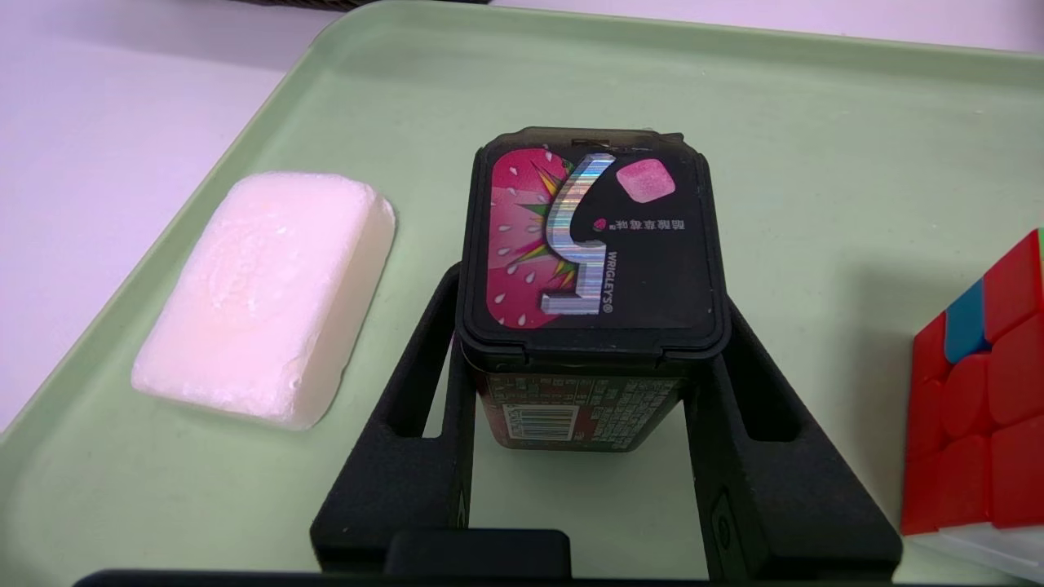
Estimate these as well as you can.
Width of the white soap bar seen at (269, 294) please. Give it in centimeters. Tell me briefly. 6.3 cm, roughly.
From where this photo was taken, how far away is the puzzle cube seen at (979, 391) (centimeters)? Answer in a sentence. I'd estimate 10.8 cm.
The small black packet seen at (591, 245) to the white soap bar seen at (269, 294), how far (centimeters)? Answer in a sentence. That's roughly 11.5 cm.
